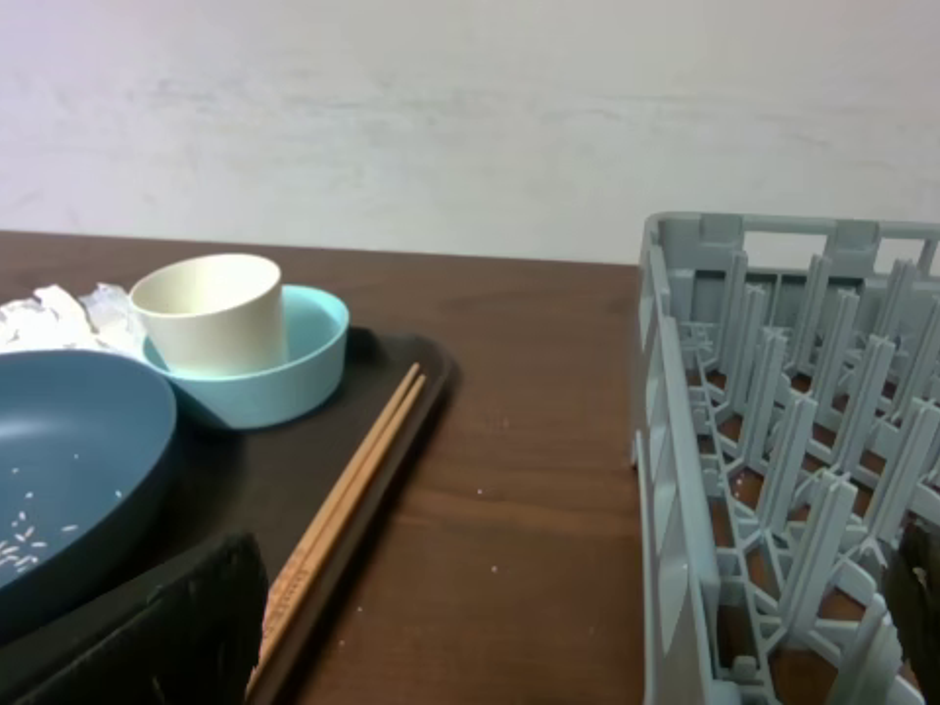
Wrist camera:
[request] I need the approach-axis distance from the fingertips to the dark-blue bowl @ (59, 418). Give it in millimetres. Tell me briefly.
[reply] The along-axis distance from the fingertips to the dark-blue bowl @ (59, 418) works out to 238 mm.
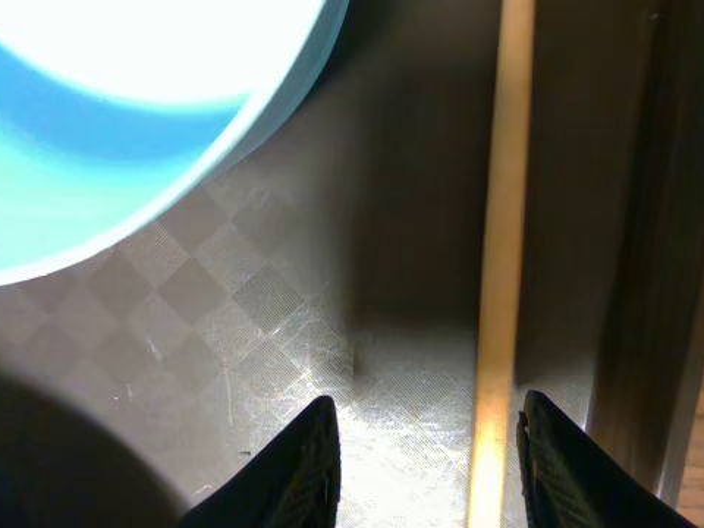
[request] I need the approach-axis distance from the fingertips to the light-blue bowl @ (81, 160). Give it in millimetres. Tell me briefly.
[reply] The along-axis distance from the fingertips to the light-blue bowl @ (81, 160) works out to 22 mm.
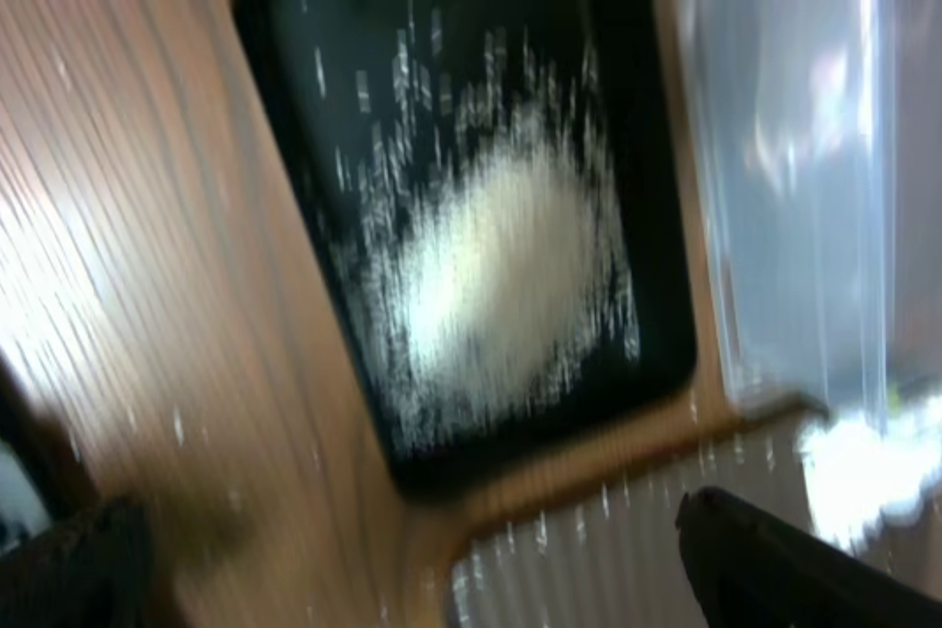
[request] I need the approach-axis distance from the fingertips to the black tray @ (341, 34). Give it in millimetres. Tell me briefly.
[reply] The along-axis distance from the fingertips to the black tray @ (341, 34) works out to 228 mm.
